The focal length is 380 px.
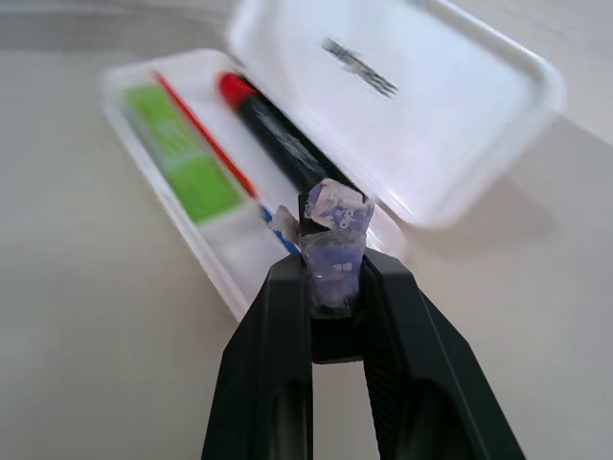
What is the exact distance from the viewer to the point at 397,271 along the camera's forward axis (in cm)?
7.9

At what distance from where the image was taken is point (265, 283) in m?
0.08

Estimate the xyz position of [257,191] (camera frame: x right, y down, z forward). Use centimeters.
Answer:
(-2.3, -2.0, 19.8)

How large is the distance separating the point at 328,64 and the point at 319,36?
1.7cm

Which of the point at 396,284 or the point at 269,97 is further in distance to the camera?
the point at 269,97

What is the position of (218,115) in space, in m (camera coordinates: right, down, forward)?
(-0.051, -0.070, 0.231)

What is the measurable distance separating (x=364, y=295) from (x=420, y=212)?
0.406ft

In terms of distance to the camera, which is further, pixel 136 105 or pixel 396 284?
pixel 136 105

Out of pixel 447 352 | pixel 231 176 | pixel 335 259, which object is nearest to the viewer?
pixel 447 352

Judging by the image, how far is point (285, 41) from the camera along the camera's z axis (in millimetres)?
223

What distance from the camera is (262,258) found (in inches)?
6.90

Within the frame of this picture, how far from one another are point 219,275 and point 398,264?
0.337 feet

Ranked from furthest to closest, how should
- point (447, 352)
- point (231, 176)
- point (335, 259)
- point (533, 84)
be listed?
1. point (231, 176)
2. point (533, 84)
3. point (335, 259)
4. point (447, 352)

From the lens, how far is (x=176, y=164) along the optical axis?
0.650 feet

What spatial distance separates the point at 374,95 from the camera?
7.72 inches

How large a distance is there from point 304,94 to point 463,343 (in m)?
0.19

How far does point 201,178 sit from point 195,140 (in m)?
0.03

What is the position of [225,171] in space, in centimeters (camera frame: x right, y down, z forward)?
(-4.1, -3.1, 20.2)

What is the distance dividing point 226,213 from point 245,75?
10.8 cm

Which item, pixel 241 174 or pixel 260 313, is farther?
pixel 241 174

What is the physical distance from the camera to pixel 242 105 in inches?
8.96

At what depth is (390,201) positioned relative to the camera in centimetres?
20.2

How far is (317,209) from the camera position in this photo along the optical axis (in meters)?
0.09
